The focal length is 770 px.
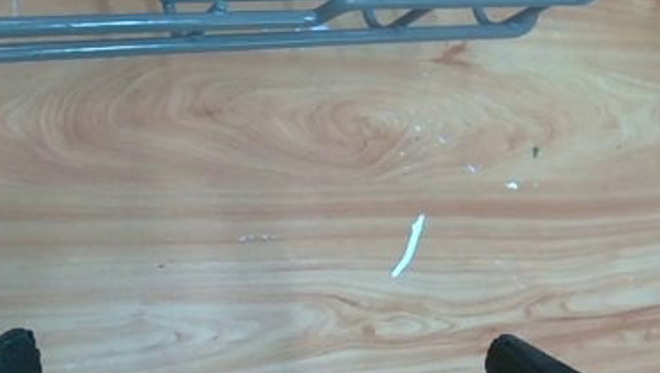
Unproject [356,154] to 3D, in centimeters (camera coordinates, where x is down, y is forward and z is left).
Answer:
(-1.4, 35.0, -1.1)

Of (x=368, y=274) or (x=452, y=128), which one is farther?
(x=452, y=128)

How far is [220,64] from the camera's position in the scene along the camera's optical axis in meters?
0.325

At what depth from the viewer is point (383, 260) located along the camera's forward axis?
0.346 m

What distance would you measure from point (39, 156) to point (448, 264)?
7.47 inches

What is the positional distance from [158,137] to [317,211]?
7.6 cm

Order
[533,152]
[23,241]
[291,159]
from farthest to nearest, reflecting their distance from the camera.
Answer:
1. [533,152]
2. [291,159]
3. [23,241]

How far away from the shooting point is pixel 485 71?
39.7 cm

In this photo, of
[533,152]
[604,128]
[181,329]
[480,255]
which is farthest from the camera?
[604,128]

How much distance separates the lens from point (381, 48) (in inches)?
14.47

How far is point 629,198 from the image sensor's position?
1.419 feet

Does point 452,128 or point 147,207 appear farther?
point 452,128

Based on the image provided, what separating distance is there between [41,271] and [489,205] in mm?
215

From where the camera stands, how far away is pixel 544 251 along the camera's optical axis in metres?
0.394

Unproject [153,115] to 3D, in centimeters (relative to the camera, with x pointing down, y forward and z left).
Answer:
(-2.8, 30.5, 7.1)

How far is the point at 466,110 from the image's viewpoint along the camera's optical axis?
0.387m

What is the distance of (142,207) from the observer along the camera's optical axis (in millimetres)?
295

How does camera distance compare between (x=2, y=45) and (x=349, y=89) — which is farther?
(x=349, y=89)

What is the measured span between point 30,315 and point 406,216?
17.2 centimetres

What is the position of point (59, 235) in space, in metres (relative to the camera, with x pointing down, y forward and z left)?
(0.018, 0.277, 0.101)

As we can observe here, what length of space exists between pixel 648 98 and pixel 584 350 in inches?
6.09

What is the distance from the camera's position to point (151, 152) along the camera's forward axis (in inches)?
11.87

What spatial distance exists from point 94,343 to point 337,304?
10.6 cm
